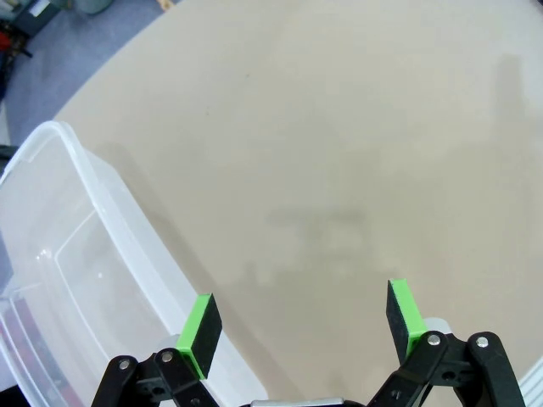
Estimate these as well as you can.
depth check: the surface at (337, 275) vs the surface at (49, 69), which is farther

The surface at (49, 69)

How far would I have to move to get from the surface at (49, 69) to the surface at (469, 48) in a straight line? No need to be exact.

Approximately 180 centimeters

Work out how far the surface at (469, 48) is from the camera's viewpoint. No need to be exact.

Approximately 29 centimeters

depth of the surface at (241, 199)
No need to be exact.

Approximately 27 centimeters

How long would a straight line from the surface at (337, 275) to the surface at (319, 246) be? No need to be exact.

Approximately 3 centimeters

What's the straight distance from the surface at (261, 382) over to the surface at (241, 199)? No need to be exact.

Approximately 17 centimeters

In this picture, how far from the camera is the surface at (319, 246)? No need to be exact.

Approximately 27 centimeters

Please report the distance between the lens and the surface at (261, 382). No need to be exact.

Approximately 24 centimeters

